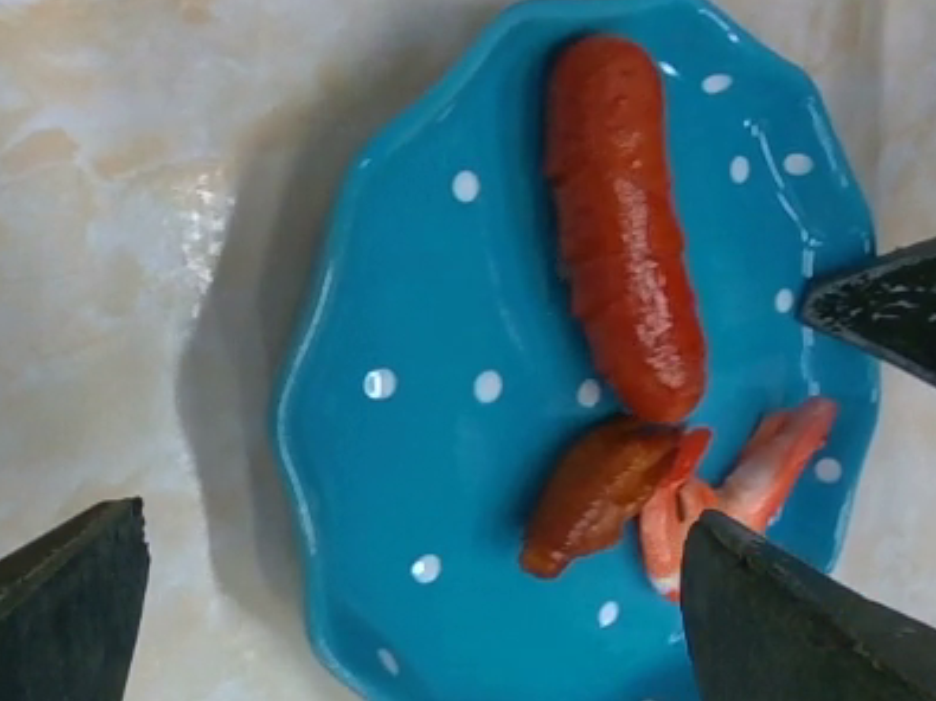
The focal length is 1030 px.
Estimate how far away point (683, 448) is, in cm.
26.5
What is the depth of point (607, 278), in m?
0.236
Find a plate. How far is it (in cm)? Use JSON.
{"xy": [439, 391], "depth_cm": 23.7}
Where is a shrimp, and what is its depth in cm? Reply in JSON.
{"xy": [787, 439], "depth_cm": 29.3}
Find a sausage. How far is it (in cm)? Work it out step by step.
Pixel: (605, 93)
Opposite edges: (589, 39), (652, 420)
Size in pixels = sqrt((652 - 589)**2 + (420 - 39)**2) = 386 px
Real size ~ 9.0 cm
Distance = focal length * real size / size in pixels = 1030 * 9.0 / 386 = 24.0 cm
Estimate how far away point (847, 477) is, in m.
0.306
